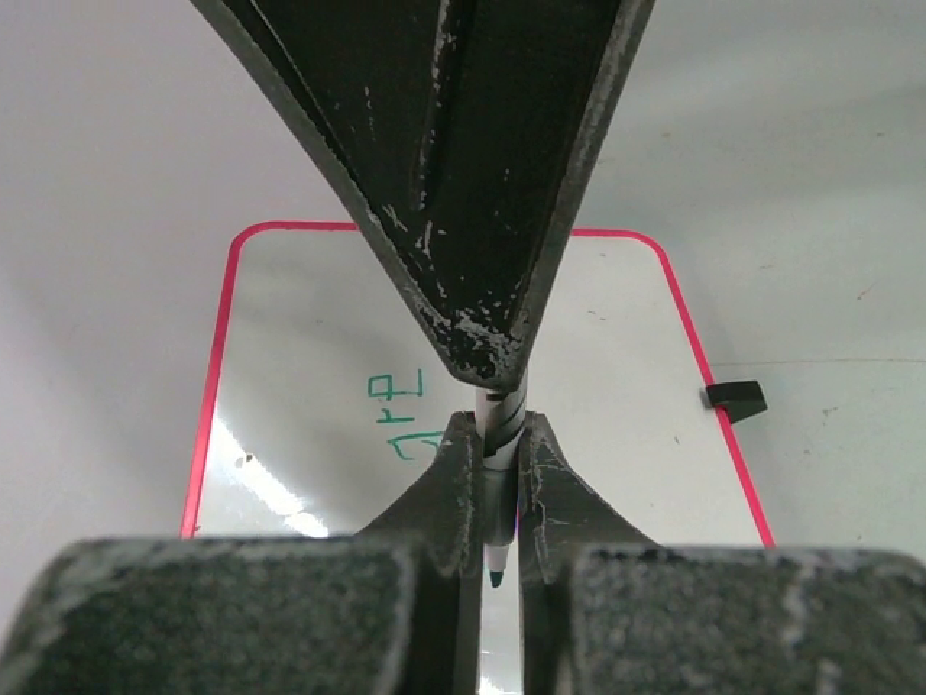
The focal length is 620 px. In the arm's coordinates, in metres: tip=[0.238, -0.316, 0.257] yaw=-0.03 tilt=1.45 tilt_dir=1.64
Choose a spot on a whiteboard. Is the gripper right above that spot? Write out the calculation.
Whiteboard: pixel (333, 397)
Where the gripper would land: (813, 582)
Offset right in the image ~ -0.166 m
Offset up in the image ~ 0.083 m
Image right, in the arm's axes = (cos(yaw), sin(yaw)) = (cos(-0.03), sin(-0.03)) = (1.000, -0.030)
Image up, in the arm's axes = (-sin(yaw), cos(yaw)) = (0.030, 1.000)
Move = offset right * image right + offset up * image up = -0.166 * (1.000, -0.030) + 0.083 * (0.030, 1.000) = (-0.164, 0.088) m
New position = tip + move = (0.238, -0.316) + (-0.164, 0.088) = (0.074, -0.228) m
Distance to move = sqrt((-0.164)**2 + 0.088**2) = 0.186 m
Lined up (within 0.02 m)? 0.186 >= 0.02, so no
